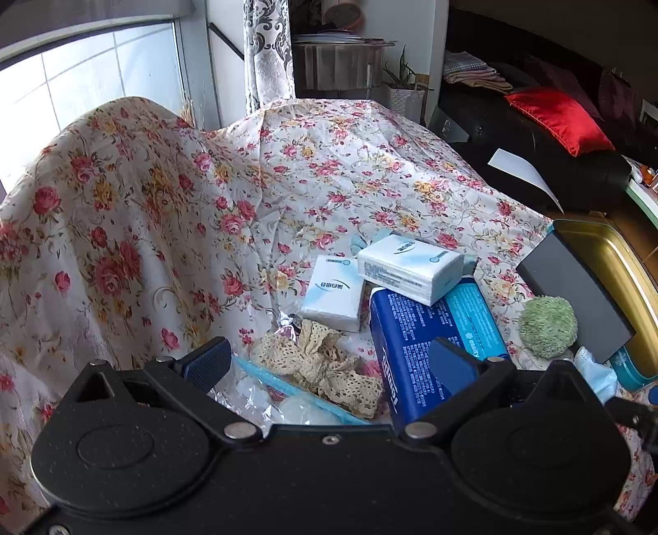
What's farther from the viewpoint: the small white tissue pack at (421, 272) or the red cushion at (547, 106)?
red cushion
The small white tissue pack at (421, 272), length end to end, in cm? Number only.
8.1
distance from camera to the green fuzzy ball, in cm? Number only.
22.2
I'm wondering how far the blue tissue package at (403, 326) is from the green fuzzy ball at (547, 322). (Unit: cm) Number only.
14.2
